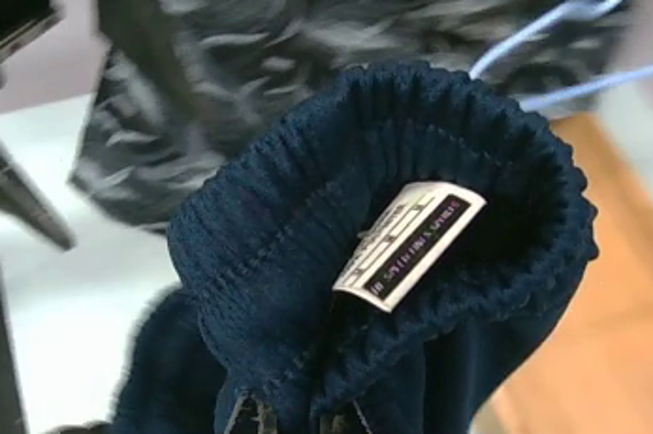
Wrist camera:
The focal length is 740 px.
Work out how far the small white label at 411,241 is from the camera's viewpoint. No need to be exact.
Judging by eye, the small white label at 411,241 is 122 mm from the camera.
What would the small white label at 411,241 measure tip to tip? No need to be exact.
End to end, the small white label at 411,241 spans about 26 mm.
